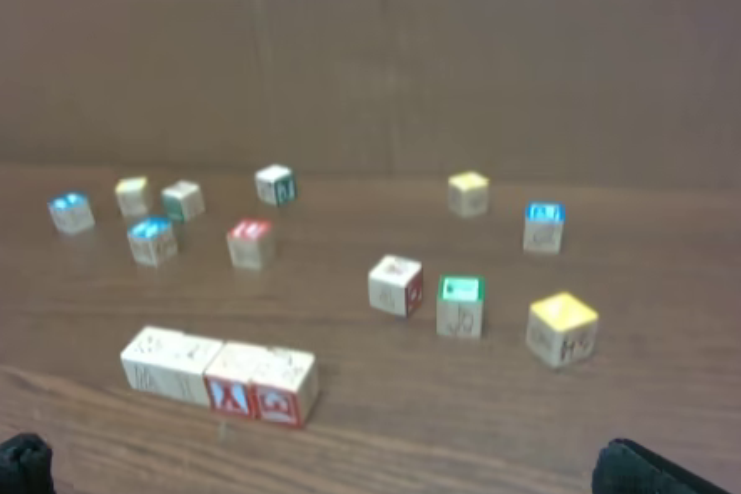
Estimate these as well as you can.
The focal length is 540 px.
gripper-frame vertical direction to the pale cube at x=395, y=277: down
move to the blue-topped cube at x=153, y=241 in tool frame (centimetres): left by 17; down by 11; forward by 37
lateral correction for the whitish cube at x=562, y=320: right
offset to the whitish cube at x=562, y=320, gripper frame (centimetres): right by 14; down by 9; forward by 21
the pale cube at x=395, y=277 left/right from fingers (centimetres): right by 4
